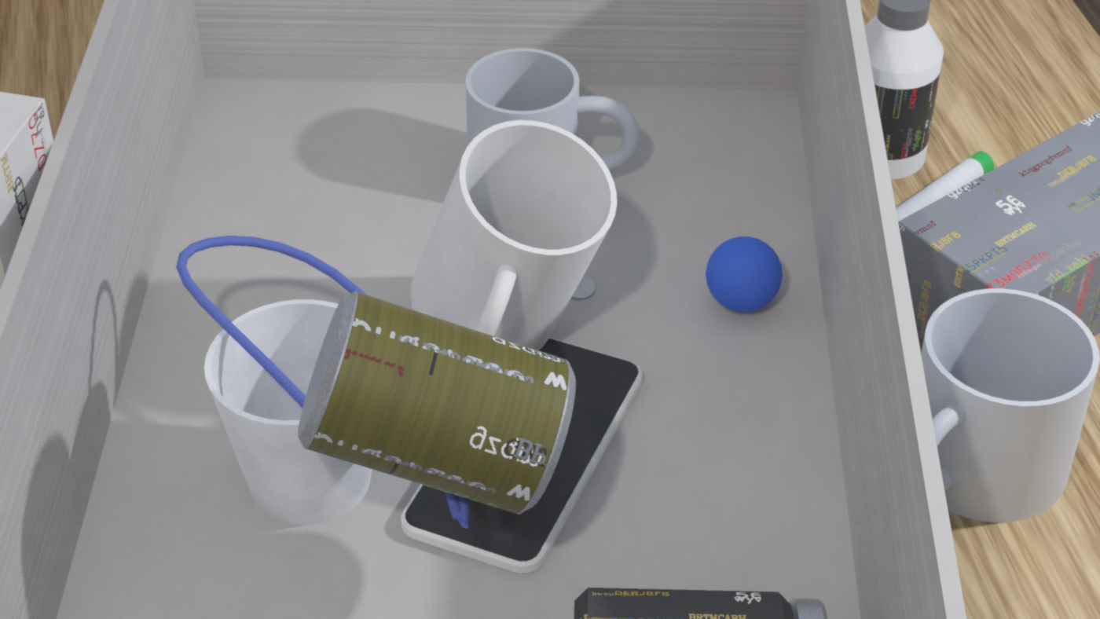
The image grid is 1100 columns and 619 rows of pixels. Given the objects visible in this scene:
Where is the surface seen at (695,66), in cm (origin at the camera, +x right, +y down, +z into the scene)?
(9.4, -15.6, 123.2)

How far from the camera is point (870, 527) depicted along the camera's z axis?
2.940ft

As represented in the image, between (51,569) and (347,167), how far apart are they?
14.24 inches

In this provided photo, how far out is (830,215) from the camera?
106.3 centimetres

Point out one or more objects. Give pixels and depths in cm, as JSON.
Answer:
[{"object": "can", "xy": [438, 404], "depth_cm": 83.3}]

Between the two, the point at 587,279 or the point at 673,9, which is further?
the point at 673,9

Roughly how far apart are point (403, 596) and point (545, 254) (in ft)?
0.593

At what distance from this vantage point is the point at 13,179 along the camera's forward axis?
0.887 m

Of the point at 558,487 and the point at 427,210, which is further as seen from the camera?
the point at 427,210

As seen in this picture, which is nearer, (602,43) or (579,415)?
(579,415)

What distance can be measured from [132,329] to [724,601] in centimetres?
39.3

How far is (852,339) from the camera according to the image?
96.5 cm

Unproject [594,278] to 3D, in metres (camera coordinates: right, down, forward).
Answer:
(0.026, -0.018, 1.103)

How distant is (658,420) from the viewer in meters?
1.018

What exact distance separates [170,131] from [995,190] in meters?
0.484

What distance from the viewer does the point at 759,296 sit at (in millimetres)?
1058

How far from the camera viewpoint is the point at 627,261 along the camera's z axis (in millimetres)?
1114

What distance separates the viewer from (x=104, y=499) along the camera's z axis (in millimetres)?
974
